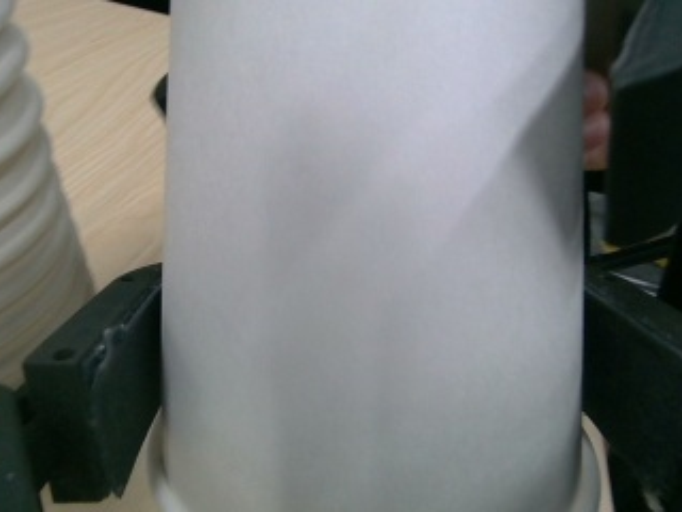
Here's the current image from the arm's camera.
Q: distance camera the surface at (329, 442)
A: I'd estimate 6.5 cm.
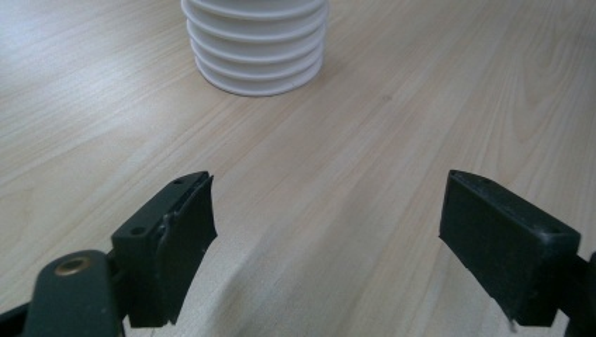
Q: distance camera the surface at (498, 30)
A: I'd estimate 26.1 cm.
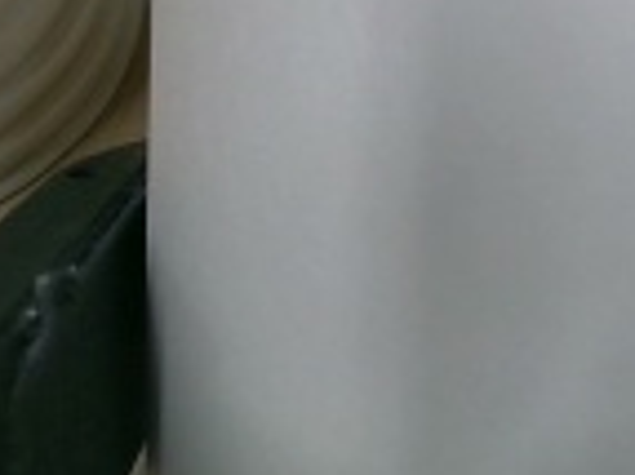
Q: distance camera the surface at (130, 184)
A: I'd estimate 8.8 cm.
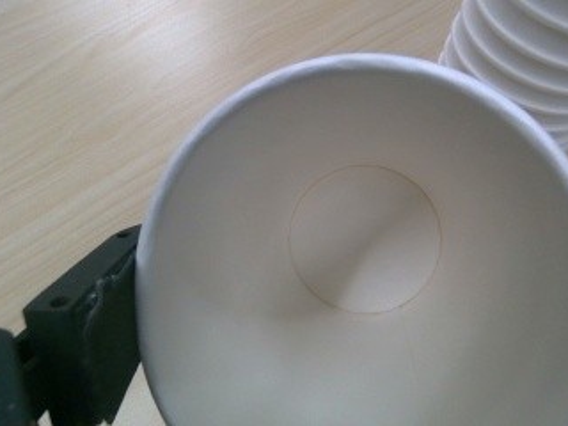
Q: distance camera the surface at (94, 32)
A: I'd estimate 30.6 cm.
